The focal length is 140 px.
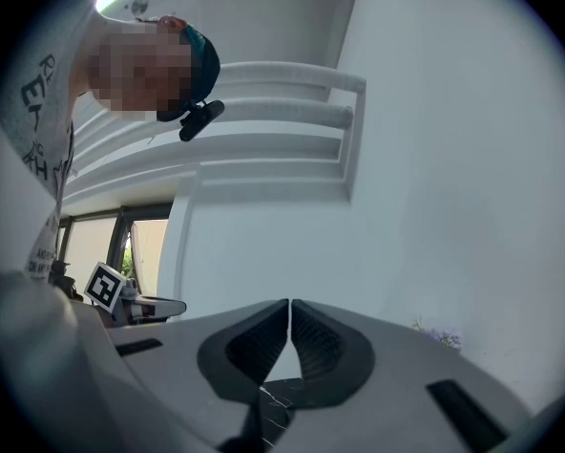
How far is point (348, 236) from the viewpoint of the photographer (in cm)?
74.4

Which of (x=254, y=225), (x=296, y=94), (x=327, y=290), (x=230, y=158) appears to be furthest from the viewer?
(x=296, y=94)

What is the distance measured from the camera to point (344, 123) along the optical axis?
0.718m

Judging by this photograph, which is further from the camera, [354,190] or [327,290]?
[354,190]

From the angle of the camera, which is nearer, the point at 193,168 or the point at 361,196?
the point at 361,196

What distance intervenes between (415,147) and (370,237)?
41.6 cm

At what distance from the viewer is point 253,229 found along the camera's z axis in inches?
28.96

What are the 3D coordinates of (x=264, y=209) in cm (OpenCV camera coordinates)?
(-9.7, -9.2, 78.4)

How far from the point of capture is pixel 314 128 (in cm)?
85.0

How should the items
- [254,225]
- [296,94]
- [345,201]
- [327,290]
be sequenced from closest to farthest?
[327,290]
[254,225]
[345,201]
[296,94]

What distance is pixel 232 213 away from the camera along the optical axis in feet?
2.509

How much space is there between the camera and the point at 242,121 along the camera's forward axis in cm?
83.7

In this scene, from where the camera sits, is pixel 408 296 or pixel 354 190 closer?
pixel 408 296

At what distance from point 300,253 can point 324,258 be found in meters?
0.129

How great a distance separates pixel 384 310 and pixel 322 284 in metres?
0.299

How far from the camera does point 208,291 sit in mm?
608

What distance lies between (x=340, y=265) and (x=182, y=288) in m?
0.793

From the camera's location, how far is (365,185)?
639mm

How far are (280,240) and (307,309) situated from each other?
63.2cm

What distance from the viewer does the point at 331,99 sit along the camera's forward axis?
94.0cm

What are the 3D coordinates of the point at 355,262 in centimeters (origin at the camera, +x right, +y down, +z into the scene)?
(38.1, 18.9, 68.8)

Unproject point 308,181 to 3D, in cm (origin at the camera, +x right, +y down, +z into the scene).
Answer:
(16.5, -28.9, 87.7)

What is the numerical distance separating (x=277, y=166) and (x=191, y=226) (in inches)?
24.93
